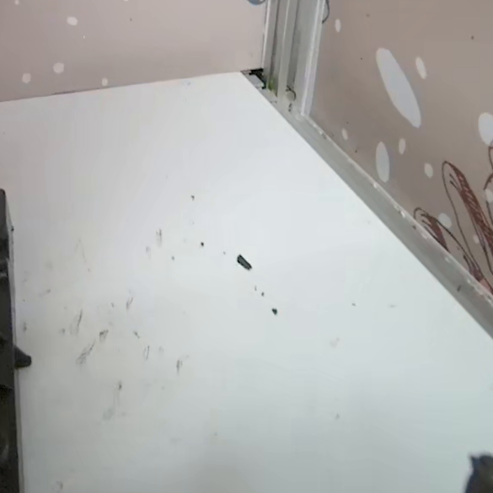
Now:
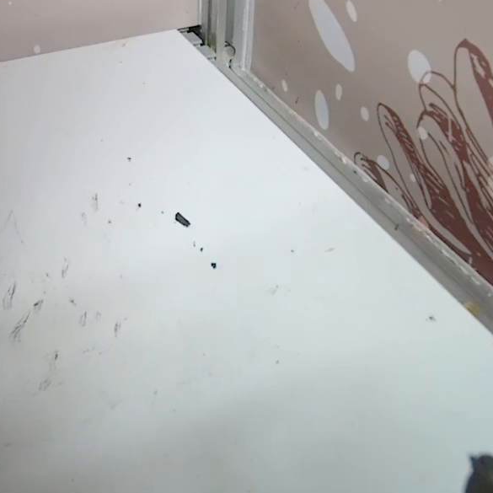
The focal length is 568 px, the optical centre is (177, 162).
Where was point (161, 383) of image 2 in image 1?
[221, 425]
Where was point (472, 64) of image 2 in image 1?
out of view
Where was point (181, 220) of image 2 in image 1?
[243, 262]
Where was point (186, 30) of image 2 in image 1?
[249, 73]
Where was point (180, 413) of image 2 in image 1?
[240, 457]
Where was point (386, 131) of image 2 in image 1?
[450, 190]
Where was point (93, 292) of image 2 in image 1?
[156, 327]
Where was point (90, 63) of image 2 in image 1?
[156, 99]
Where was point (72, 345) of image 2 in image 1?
[135, 377]
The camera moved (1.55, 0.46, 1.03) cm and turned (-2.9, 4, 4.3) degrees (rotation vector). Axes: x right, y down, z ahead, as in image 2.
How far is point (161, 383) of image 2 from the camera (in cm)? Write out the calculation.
In image 1: (221, 425)
Lens distortion: small, but non-square pixels can throw off triangulation
Depth by eye ≈ 23.6 cm
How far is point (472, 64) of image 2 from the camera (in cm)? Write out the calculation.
In image 1: out of view, so can't triangulate
Depth by eye ≈ 30.3 cm
